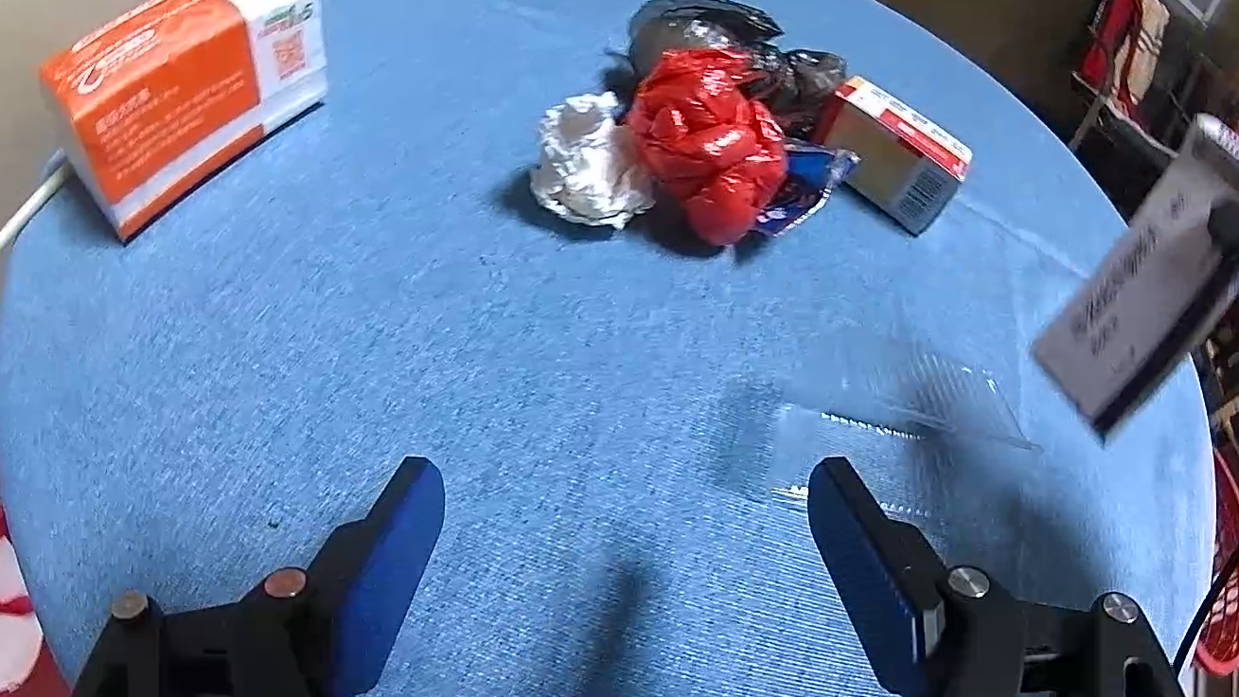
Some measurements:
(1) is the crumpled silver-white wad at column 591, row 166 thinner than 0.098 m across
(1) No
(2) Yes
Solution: 2
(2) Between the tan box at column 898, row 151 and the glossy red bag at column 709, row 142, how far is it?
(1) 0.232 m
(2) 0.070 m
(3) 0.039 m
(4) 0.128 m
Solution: 4
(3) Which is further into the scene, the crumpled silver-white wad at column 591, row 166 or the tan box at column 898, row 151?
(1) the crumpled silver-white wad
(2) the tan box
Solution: 2
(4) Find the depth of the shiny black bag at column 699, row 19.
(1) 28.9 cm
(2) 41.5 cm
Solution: 1
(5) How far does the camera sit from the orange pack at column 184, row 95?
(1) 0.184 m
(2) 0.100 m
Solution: 1
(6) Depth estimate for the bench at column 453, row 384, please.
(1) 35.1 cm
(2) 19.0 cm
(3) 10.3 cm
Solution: 2
